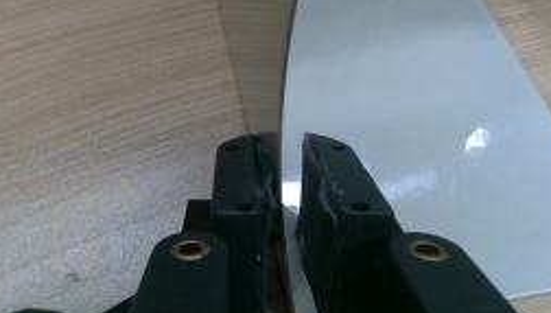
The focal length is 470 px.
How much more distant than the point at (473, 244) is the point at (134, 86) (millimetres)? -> 27 millimetres
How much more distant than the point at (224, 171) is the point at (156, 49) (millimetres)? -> 50 millimetres
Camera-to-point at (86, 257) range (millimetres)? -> 102 millimetres
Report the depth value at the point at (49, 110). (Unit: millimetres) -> 119 millimetres
